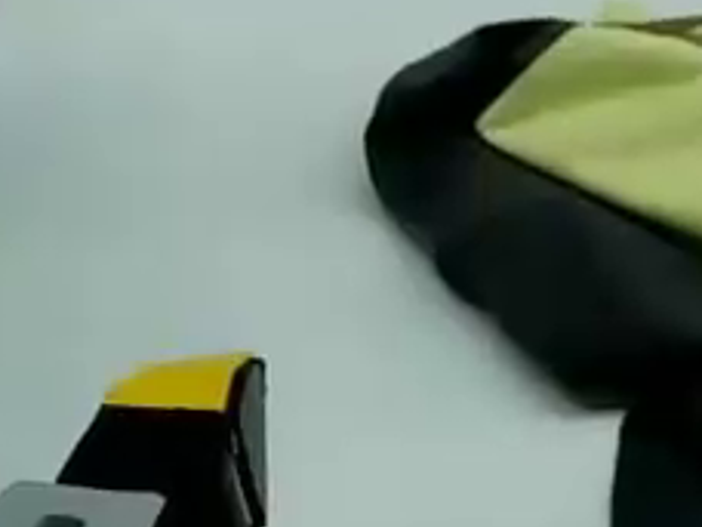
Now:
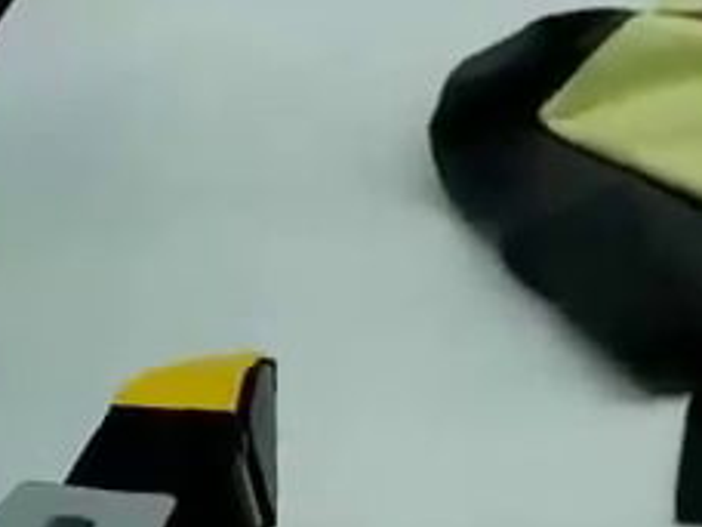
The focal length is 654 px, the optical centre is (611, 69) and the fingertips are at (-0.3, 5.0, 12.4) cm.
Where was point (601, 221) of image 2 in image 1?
[538, 233]
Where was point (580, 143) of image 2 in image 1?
[516, 154]
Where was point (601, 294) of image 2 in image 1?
[536, 307]
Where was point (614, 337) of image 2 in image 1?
[548, 351]
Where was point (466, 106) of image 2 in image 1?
[402, 114]
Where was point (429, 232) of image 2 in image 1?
[364, 241]
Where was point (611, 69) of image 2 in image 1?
[549, 80]
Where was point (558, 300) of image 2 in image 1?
[493, 313]
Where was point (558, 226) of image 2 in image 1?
[494, 238]
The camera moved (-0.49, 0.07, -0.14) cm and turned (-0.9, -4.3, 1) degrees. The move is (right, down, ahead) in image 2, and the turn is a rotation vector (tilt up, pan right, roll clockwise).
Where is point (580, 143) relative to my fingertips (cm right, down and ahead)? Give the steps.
Match in image 1: (516, 154)
Lens distortion: small
Corrected for the turn = (516, 154) rotated by (0.9, 4.3, -1) degrees = (567, 144)
Parallax in x = 567 - 580 = -13 px
Pixels from centre = 567 - 611 = -44 px
Depth = (focal length * move right - pixels from centre * move ahead) / parallax = (654 * (-0.49) - (-44) * (-0.14)) / (-13) = (-320.46 - 6.16) / (-13) = -326.62 / (-13) = 25.1 cm
Right of the camera = (x - centre x) * depth / focal length = (580 - 611) * 25.1 / 654 = -1.2 cm
Down from the camera = (y - centre y) * depth / focal length = (143 - 69) * 25.1 / 654 = 2.8 cm
Offset = (right, down, depth) - fingertips = (-1.2, 2.8, 25.1) - (-0.3, 5.0, 12.4) = (-0.9, -2.2, 12.7) cm
If I closed now, would that point be between the fingertips? no
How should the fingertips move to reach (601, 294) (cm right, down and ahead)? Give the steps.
Match in image 1: (536, 307)
Lens distortion: too large to triangulate
Depth by eye: about 20.2 cm
Right of the camera: about -0.3 cm
Down from the camera: about 7.2 cm
Offset = (right, down, depth) - fingertips = (-0.3, 7.2, 20.2) - (-0.3, 5.0, 12.4) = (0.0, 2.2, 7.8) cm
If I closed now, would that point be between the fingertips? no
